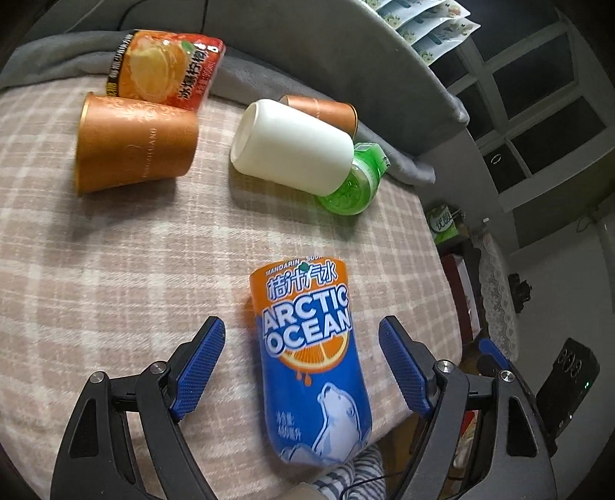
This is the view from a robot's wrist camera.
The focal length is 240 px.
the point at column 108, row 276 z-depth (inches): 4
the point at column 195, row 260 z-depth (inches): 6
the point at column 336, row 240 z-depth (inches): 10
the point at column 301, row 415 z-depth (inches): 4
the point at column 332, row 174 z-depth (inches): 8
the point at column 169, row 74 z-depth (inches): 5
